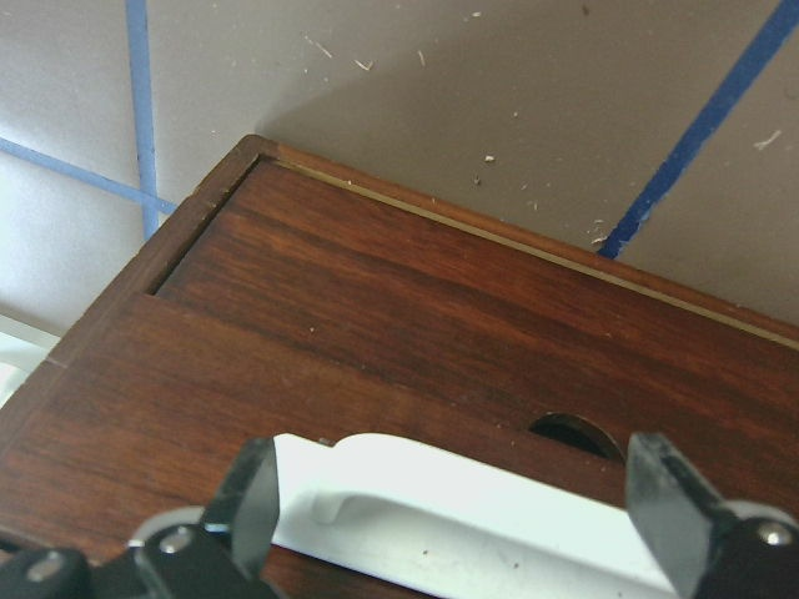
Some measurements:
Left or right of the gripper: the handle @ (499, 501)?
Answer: Right, no doubt.
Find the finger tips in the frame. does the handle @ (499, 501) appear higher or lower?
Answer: In the frame, the handle @ (499, 501) appears lower than the finger tips.
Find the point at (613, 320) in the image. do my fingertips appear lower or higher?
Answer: In the image, the fingertips appear lower than the point at (613, 320).
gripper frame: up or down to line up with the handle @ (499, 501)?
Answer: The gripper should go down.
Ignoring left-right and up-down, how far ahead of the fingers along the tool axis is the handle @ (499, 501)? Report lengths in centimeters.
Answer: 0.7 centimeters more.
